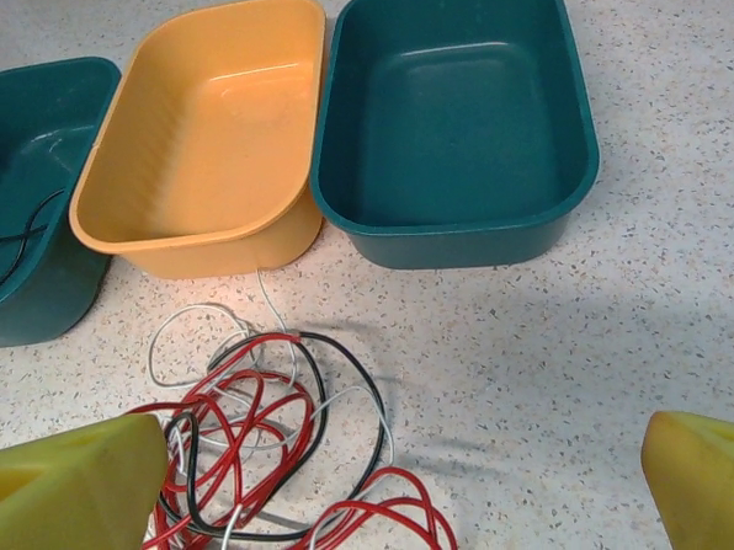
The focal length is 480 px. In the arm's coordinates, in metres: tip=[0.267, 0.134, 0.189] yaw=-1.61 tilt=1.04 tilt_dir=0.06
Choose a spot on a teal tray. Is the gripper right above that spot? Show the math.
Teal tray: pixel (458, 155)
Going straight down, the gripper lands at: (460, 519)
Error right in the picture ≈ 0.017 m
Error up in the picture ≈ 0.238 m
Picture right, in the arm's axes = (cos(yaw), sin(yaw)) = (cos(-1.61), sin(-1.61)) = (-0.039, -0.999)
Picture up, in the arm's axes = (-sin(yaw), cos(yaw)) = (0.999, -0.039)
Move = error right * picture right + error up * picture up = 0.017 * (-0.039, -0.999) + 0.238 * (0.999, -0.039) = (0.237, -0.026) m
Goal = tip + move = (0.267, 0.134) + (0.237, -0.026) = (0.504, 0.108) m
Distance to move = sqrt(0.237^2 + (-0.026)^2) = 0.238 m
Lined up (within 0.02 m)? 0.238 >= 0.02, so no
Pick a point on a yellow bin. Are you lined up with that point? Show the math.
Yellow bin: pixel (192, 190)
Going straight down, the gripper lands at: (460, 519)
Error right in the picture ≈ -0.195 m
Error up in the picture ≈ 0.237 m
Picture right, in the arm's axes = (cos(yaw), sin(yaw)) = (cos(-1.61), sin(-1.61)) = (-0.039, -0.999)
Picture up, in the arm's axes = (-sin(yaw), cos(yaw)) = (0.999, -0.039)
Move = error right * picture right + error up * picture up = -0.195 * (-0.039, -0.999) + 0.237 * (0.999, -0.039) = (0.244, 0.186) m
Goal = tip + move = (0.267, 0.134) + (0.244, 0.186) = (0.511, 0.320) m
Distance to move = sqrt(0.244^2 + 0.186^2) = 0.307 m
Lined up (within 0.02 m)? 0.307 >= 0.02, so no
